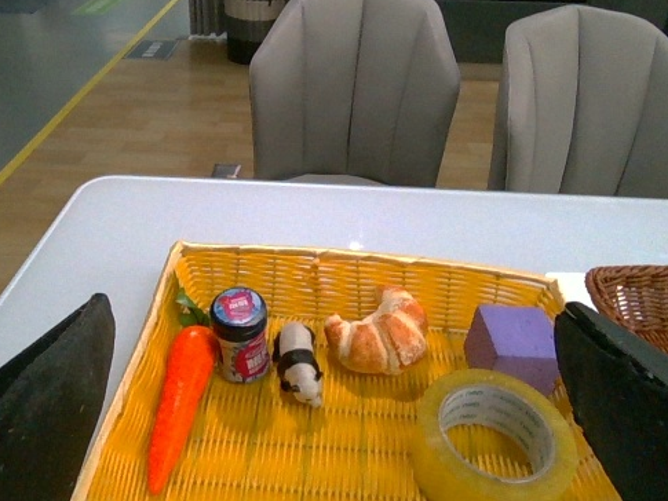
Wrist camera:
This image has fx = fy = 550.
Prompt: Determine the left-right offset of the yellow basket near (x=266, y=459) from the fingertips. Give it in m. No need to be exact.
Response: 0.02m left

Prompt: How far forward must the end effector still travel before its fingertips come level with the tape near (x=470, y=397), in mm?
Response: 224mm

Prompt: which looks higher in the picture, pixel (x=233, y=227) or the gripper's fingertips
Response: pixel (x=233, y=227)

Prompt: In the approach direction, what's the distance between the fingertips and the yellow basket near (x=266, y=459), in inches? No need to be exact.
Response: 8in

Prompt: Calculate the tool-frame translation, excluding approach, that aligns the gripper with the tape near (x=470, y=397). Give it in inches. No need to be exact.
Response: 6in right / 11in down

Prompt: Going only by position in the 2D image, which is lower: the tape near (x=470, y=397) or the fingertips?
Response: the tape near (x=470, y=397)

